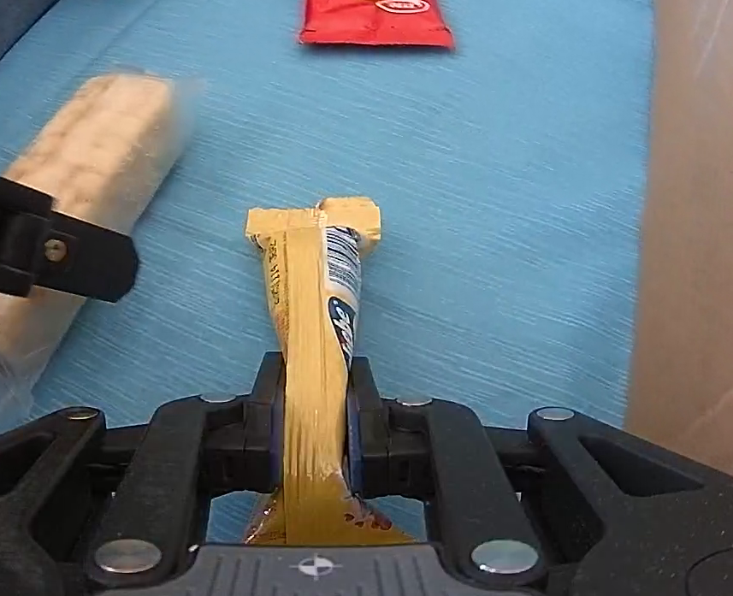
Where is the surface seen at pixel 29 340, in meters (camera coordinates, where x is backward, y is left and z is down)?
(-0.161, 0.093, 0.014)

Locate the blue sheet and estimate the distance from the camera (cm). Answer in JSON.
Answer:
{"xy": [494, 161], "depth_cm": 22.7}

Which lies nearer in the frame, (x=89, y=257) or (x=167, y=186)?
(x=89, y=257)

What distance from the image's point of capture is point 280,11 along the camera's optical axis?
269mm

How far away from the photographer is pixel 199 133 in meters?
0.229

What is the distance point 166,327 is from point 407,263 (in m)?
0.078

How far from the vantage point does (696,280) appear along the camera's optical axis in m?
0.148

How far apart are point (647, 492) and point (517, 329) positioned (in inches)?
4.59

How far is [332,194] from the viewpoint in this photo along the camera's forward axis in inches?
8.51

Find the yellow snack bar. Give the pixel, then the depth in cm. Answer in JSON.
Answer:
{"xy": [316, 323], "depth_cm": 13.6}

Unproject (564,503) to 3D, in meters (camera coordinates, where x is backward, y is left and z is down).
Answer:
(-0.077, -0.025, 0.027)

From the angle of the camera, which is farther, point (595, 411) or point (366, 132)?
point (366, 132)

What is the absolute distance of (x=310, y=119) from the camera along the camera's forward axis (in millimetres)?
234

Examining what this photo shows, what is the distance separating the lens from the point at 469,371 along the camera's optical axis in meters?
0.186

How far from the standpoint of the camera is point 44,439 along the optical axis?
0.269 ft

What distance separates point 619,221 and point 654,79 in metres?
0.083

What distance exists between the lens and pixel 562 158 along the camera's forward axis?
230 millimetres

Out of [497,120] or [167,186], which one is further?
[497,120]

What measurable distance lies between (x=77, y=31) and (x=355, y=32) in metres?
0.138
